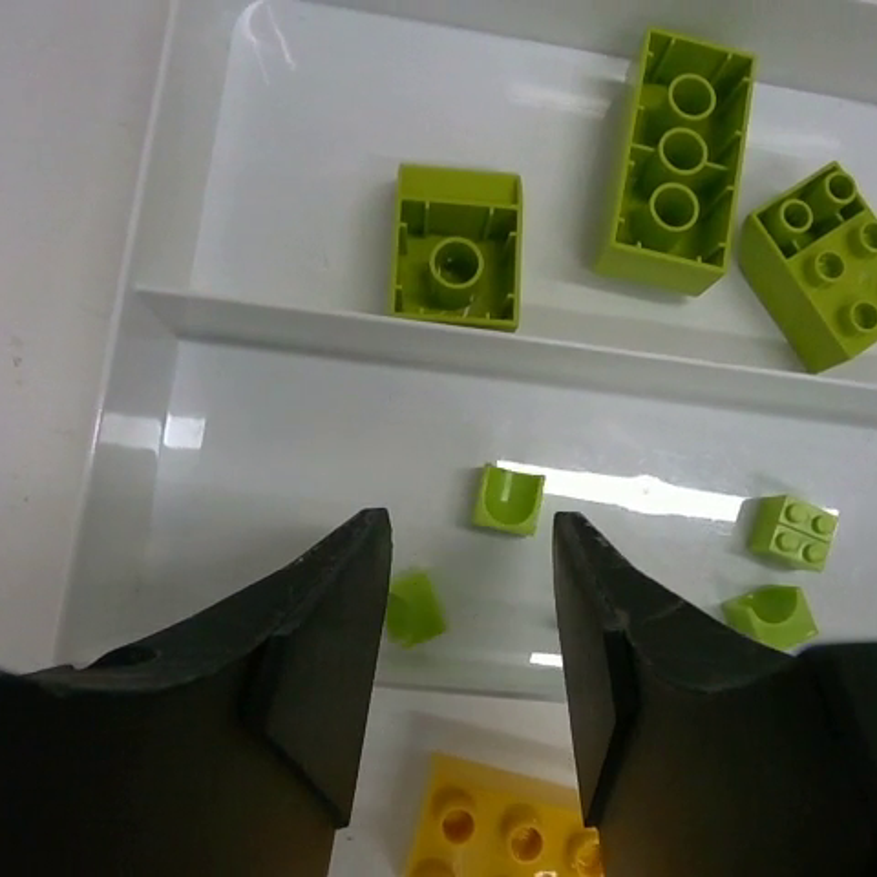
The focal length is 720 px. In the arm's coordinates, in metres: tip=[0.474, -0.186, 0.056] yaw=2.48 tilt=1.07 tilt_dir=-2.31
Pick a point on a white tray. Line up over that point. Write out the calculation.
White tray: at (664, 410)
Going straight down, the gripper lands at: (465, 536)
Gap right in the image ≈ 0.056 m
Gap up in the image ≈ 0.034 m
Image right, in the arm's axes = (cos(yaw), sin(yaw)) = (cos(2.48), sin(2.48)) = (-0.789, 0.614)
Image up, in the arm's axes = (-sin(yaw), cos(yaw)) = (-0.614, -0.789)
Move = gap right * image right + gap up * image up = 0.056 * (-0.789, 0.614) + 0.034 * (-0.614, -0.789) = (-0.065, 0.008) m
Goal = tip + move = (0.474, -0.186) + (-0.065, 0.008) = (0.409, -0.178) m
Length of the move = sqrt((-0.065)^2 + 0.008^2) = 0.065 m
Lined up already (within 0.02 m)? 0.065 >= 0.02, so no
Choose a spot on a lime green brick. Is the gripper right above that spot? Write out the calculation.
Lime green brick: at (684, 126)
Going straight down, the gripper lands at: (465, 536)
Gap right in the image ≈ 0.057 m
Gap up in the image ≈ 0.108 m
Image right, in the arm's axes = (cos(yaw), sin(yaw)) = (cos(2.48), sin(2.48)) = (-0.789, 0.614)
Image up, in the arm's axes = (-sin(yaw), cos(yaw)) = (-0.614, -0.789)
Move = gap right * image right + gap up * image up = 0.057 * (-0.789, 0.614) + 0.108 * (-0.614, -0.789) = (-0.111, -0.050) m
Goal = tip + move = (0.474, -0.186) + (-0.111, -0.050) = (0.363, -0.236) m
Length of the move = sqrt((-0.111)^2 + (-0.050)^2) = 0.122 m
Lined up (within 0.02 m)? 0.122 >= 0.02, so no
